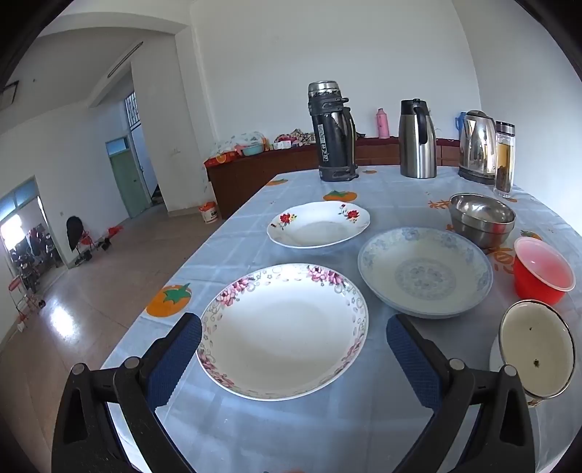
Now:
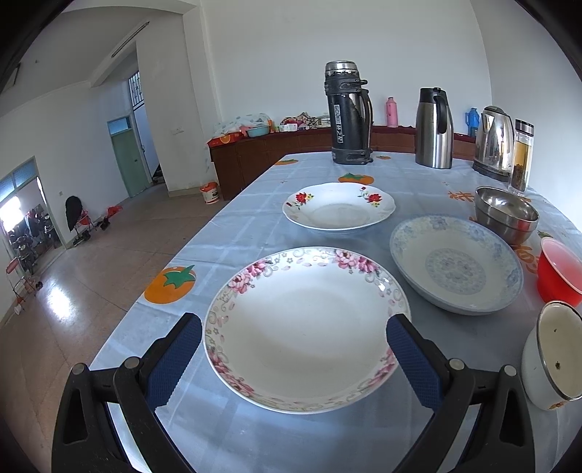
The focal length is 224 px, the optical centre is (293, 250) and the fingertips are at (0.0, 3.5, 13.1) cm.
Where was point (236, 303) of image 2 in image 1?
[224, 314]
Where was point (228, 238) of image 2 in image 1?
[220, 258]
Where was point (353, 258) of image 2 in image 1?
[323, 272]
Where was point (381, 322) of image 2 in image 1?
[346, 327]
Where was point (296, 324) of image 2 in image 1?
[274, 330]
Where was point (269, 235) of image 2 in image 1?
[256, 254]
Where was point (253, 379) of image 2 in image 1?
[235, 376]
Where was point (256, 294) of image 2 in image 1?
[241, 307]
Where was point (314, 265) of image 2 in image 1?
[291, 279]
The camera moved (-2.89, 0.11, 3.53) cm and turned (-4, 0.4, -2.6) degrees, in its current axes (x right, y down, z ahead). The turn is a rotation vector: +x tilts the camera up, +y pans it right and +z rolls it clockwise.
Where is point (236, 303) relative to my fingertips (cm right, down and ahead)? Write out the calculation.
Same point in image 1: (224, 314)
Lens distortion: too large to triangulate
Estimated depth ≈ 21.5 cm
Right of the camera ≈ -5.7 cm
Down from the camera ≈ 5.2 cm
From the fingertips = (right, down, depth) − fingertips = (-5.7, 5.2, 21.5) − (0.0, 3.5, 13.1) = (-5.7, 1.7, 8.4) cm
Between the fingers? no
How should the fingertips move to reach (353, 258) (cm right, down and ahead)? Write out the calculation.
Same point in image 1: (323, 272)
Lens distortion: small
Corrected for the turn = (323, 272) rotated by (4, -0.4, 2.6) degrees = (321, 258)
Shift in x = 321 − 353 = -32 px
Pixels from centre = 321 − 293 = 28 px
Depth = (focal length × move right − pixels from centre × move ahead) / shift = (224 × (-2.89) − 28 × 3.53) / (-32) = (-647.36 − 98.84) / (-32) = -746.2 / (-32) = 23.3 cm
Right of the camera ≈ 6.4 cm
Down from the camera ≈ 0.8 cm
From the fingertips = (right, down, depth) − fingertips = (6.4, 0.8, 23.3) − (0.0, 3.5, 13.1) = (6.4, -2.7, 10.2) cm
Between the fingers? no
